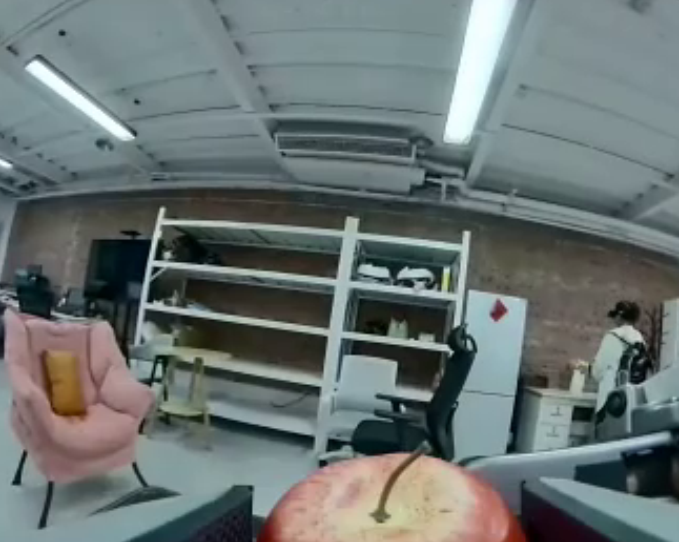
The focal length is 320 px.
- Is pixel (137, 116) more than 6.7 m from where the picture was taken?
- no
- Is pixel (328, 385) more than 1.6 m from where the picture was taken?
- yes
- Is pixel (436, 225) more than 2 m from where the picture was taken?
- yes
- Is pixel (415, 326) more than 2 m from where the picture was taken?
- yes
